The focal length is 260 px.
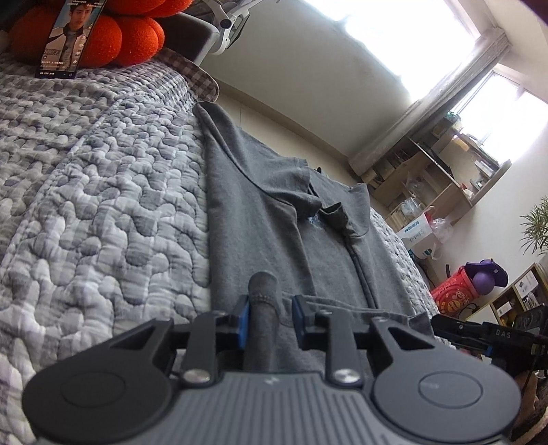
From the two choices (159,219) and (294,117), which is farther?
(294,117)

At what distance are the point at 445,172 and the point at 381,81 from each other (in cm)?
103.2

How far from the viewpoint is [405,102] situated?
204.2cm

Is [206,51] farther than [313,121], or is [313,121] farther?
[313,121]

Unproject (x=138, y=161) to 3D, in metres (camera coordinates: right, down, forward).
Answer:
(-0.119, -0.072, 0.199)

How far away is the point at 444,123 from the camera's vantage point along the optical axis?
207.8 cm

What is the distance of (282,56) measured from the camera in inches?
68.64

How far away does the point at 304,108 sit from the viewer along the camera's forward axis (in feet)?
6.896

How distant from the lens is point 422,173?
7.252ft

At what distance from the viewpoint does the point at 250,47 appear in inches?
65.18

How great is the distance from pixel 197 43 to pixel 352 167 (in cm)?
216.2

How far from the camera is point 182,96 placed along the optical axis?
48.7 cm

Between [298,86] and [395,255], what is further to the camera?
[298,86]

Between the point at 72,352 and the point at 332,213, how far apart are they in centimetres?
30.8

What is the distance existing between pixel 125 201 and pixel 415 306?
1.303ft

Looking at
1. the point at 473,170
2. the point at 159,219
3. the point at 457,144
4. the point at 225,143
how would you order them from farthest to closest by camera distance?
the point at 457,144, the point at 473,170, the point at 225,143, the point at 159,219

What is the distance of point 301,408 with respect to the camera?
0.048 m

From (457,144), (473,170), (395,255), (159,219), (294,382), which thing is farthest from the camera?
(457,144)

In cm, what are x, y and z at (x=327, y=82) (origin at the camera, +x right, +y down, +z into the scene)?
(50.3, -141.9, 192.5)

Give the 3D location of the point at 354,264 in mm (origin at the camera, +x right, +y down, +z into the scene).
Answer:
(103, 28, 304)

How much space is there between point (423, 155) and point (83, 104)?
8.746ft

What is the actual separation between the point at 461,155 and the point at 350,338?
9.053 ft

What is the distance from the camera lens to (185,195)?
20.9cm
